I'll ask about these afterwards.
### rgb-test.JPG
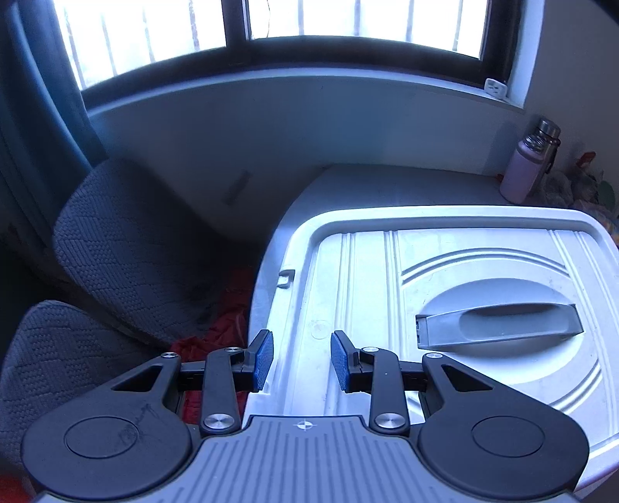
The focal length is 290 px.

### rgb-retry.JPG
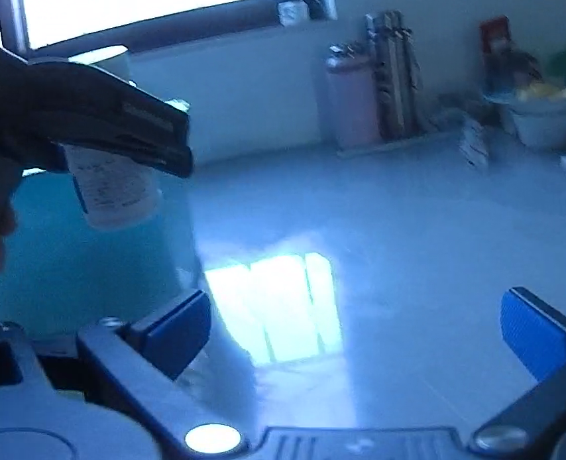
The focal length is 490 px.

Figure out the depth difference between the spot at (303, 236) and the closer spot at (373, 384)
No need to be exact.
24 centimetres
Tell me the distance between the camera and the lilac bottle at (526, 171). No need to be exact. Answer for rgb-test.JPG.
57 centimetres
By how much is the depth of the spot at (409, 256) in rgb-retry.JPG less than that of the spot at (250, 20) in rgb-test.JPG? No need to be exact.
10 centimetres
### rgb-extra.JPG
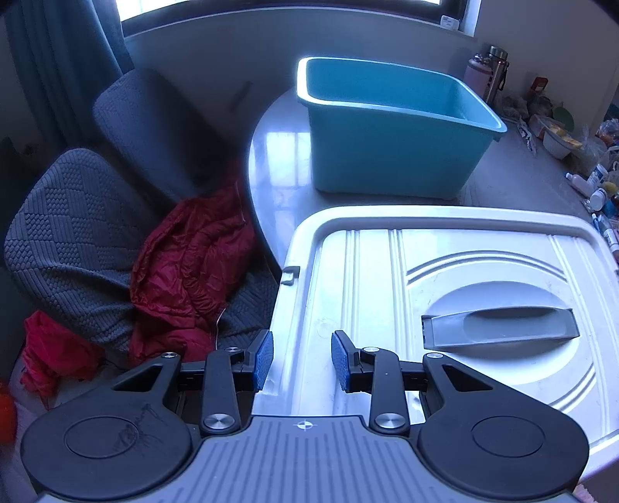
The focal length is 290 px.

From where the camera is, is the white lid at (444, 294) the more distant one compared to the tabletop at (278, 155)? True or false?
false
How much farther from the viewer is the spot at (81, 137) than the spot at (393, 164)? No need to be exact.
31 centimetres
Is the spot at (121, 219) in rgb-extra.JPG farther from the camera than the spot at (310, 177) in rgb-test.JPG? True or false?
false
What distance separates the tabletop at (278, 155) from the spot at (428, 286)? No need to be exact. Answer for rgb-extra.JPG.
46 centimetres
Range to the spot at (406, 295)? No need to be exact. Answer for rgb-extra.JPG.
17 centimetres
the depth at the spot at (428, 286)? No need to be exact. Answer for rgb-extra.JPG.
17 centimetres
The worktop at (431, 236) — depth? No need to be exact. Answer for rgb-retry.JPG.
49 centimetres
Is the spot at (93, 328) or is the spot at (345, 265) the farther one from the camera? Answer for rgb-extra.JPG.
the spot at (93, 328)
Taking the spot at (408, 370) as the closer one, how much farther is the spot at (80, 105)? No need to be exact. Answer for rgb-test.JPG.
42 centimetres
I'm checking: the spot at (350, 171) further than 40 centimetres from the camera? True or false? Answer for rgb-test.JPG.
true
